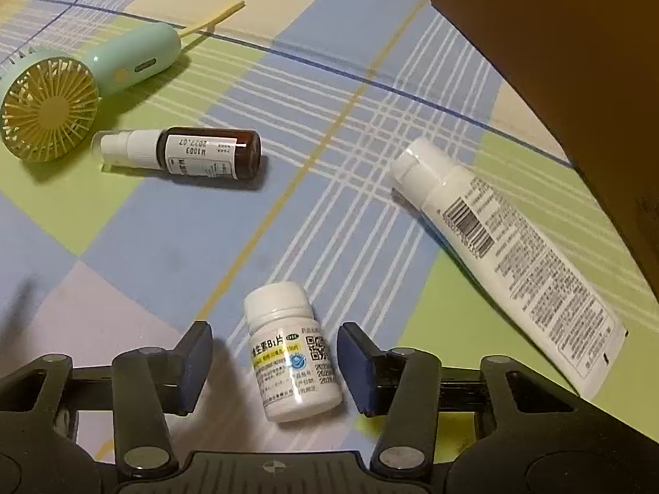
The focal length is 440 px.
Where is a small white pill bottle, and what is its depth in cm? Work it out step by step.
Location: (292, 365)
Edge pixels: (252, 362), (324, 339)
Span in the image = √((324 - 252)² + (362 - 339)²) = 76 px
Actual span ≈ 2.6 cm
Depth = focal length · actual span / span in the image = 440 · 2.6 / 76 = 15.1 cm
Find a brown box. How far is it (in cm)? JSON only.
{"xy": [603, 10], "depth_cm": 13.8}
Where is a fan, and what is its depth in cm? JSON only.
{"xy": [46, 94], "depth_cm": 20.0}
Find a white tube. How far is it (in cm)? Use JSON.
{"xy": [496, 244], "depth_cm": 16.7}
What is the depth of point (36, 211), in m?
0.21
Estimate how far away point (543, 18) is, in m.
0.18
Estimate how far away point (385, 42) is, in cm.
26.2
